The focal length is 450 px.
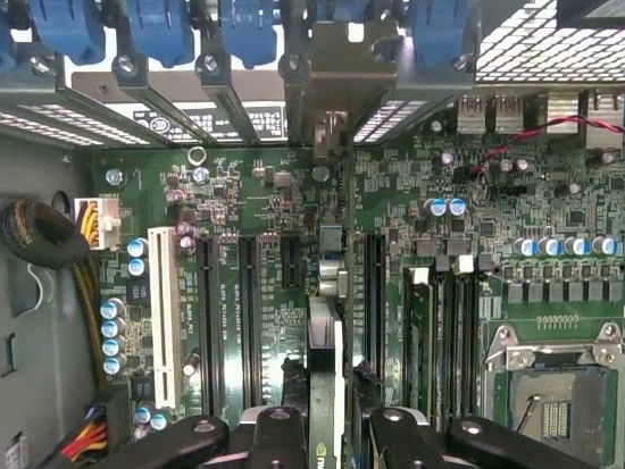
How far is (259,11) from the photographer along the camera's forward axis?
9.5 centimetres

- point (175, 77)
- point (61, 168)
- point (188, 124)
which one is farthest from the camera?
point (61, 168)

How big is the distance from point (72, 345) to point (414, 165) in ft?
0.601

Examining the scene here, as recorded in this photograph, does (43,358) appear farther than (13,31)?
Yes

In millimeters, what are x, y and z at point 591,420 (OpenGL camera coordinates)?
(146, -98, -232)

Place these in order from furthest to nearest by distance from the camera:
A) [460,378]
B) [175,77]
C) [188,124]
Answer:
[460,378] > [188,124] > [175,77]

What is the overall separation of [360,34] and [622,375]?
0.750ft

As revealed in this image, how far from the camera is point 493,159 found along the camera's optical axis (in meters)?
0.219

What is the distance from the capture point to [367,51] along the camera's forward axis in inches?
4.31

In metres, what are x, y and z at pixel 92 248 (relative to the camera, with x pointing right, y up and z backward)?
(-0.095, -0.006, -0.191)

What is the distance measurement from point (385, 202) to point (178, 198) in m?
0.101

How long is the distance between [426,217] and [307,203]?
0.195 ft

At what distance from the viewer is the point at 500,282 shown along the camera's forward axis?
22.6 cm

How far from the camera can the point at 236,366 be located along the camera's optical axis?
0.222 meters

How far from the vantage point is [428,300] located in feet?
0.705

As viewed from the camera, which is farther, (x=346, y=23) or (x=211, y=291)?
(x=211, y=291)

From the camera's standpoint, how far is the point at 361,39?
10.9 centimetres

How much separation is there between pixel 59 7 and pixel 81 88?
0.025 metres

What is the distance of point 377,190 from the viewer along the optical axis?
0.725 ft

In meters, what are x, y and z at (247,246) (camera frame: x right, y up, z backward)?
(-0.032, -0.006, -0.219)

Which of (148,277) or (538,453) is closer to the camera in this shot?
(538,453)

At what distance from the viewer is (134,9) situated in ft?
0.304

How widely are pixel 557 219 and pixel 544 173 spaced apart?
0.080ft
